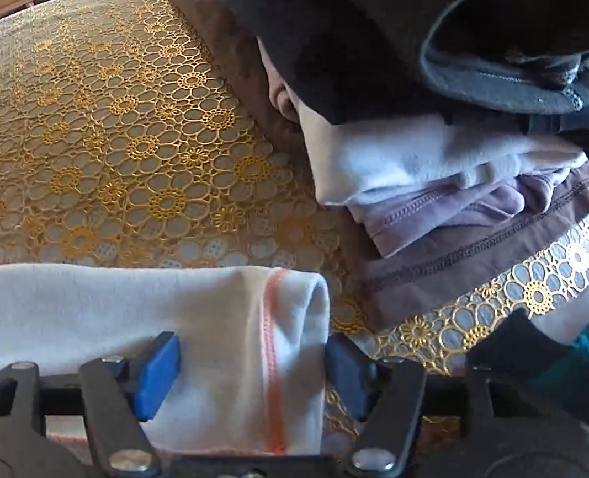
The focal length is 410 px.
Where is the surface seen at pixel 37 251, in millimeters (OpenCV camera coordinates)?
(-125, 6, 174)

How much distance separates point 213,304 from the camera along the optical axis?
5.49 inches

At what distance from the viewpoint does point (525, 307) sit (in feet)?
0.58

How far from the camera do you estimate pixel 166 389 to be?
111 millimetres

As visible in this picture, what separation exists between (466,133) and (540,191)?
0.07m

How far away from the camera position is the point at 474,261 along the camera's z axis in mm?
184

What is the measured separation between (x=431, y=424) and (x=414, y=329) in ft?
0.15

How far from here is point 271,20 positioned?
109 mm

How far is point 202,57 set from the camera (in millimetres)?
265

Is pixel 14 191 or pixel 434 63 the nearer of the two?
pixel 434 63

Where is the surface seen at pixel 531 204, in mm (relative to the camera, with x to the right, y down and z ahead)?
(130, -19, 199)

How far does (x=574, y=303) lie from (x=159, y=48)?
0.31m

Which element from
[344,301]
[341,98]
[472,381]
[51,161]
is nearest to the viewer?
[472,381]

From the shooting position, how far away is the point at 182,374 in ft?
0.43

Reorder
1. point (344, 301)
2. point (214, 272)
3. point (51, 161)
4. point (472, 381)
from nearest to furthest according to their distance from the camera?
point (472, 381)
point (214, 272)
point (344, 301)
point (51, 161)

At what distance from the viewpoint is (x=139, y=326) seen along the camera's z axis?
0.14 m

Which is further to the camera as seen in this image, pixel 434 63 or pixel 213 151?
pixel 213 151

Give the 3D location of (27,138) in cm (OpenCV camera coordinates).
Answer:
(-16.6, -6.5, 21.5)

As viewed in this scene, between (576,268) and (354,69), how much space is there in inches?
6.93

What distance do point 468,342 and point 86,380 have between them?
5.96 inches

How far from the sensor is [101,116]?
0.745ft

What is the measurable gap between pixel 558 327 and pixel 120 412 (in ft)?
0.62

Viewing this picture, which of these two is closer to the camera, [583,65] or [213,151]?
[583,65]
